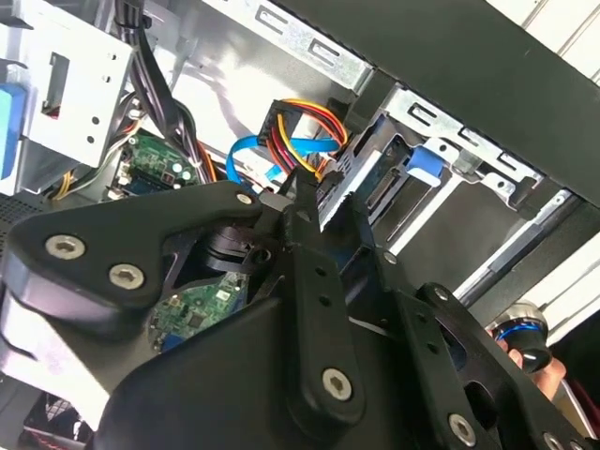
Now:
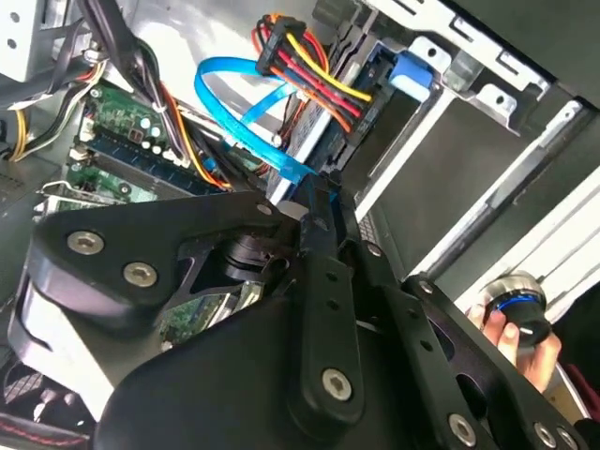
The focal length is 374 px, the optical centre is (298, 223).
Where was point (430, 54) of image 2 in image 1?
[441, 149]
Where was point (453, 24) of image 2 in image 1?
[461, 133]
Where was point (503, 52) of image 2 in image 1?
[503, 153]
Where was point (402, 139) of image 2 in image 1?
[416, 211]
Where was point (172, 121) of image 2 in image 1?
[205, 172]
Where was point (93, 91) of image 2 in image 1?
[130, 139]
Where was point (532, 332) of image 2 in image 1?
[535, 358]
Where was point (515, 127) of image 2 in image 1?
[513, 205]
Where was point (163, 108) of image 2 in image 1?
[199, 163]
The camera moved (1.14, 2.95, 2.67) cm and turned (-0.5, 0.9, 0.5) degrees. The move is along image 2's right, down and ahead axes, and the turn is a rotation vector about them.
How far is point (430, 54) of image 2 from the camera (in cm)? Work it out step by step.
Same point in image 1: (441, 149)
Lens distortion: small
Corrected for the turn = (441, 149) rotated by (0.5, -0.9, -0.5) degrees = (434, 145)
Parallax in y = 145 - 54 = 91 px
Pixels from centre = 145 - 223 = -78 px
Depth = (focal length * move down - pixels from centre * move ahead) / parallax = (374 * 2.95 - (-78) * 2.67) / 91 = (1103.3 - (-208.26)) / 91 = 1311.56 / 91 = 14.4 cm
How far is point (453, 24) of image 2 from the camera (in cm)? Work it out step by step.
Same point in image 1: (461, 133)
Lens distortion: small
Corrected for the turn = (461, 133) rotated by (0.5, -0.9, -0.5) degrees = (454, 129)
Parallax in y = 129 - 24 = 105 px
Pixels from centre = 129 - 223 = -94 px
Depth = (focal length * move down - pixels from centre * move ahead) / parallax = (374 * 2.95 - (-94) * 2.67) / 105 = (1103.3 - (-250.98)) / 105 = 1354.28 / 105 = 12.9 cm
